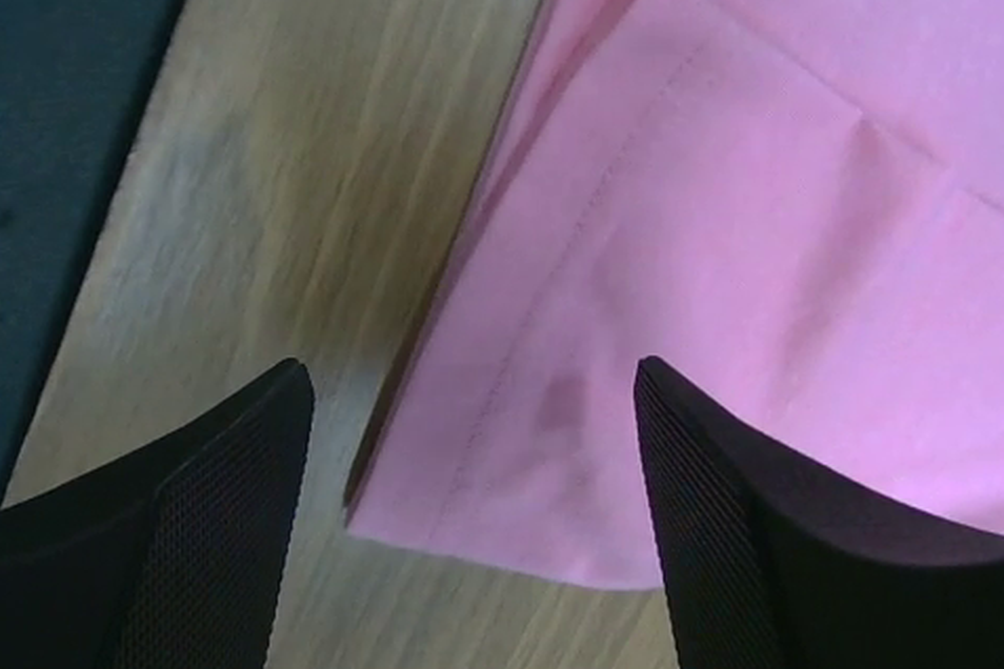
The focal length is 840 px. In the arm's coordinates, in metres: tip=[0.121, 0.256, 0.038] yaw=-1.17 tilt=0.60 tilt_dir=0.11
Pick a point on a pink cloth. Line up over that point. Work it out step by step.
Pink cloth: pixel (828, 156)
Where the gripper would land: (452, 332)
Gap right in the image ~ 0.078 m
Gap up in the image ~ 0.033 m
Image right, in the arm's axes = (cos(yaw), sin(yaw)) = (cos(-1.17), sin(-1.17)) = (0.390, -0.921)
Image up, in the arm's axes = (-sin(yaw), cos(yaw)) = (0.921, 0.390)
Move = gap right * image right + gap up * image up = 0.078 * (0.390, -0.921) + 0.033 * (0.921, 0.390) = (0.061, -0.059) m
Target = tip + move = (0.121, 0.256) + (0.061, -0.059) = (0.182, 0.197) m
Distance to move = sqrt(0.061**2 + (-0.059)**2) = 0.085 m
Lined up already (within 0.02 m)? 0.085 >= 0.02, so no
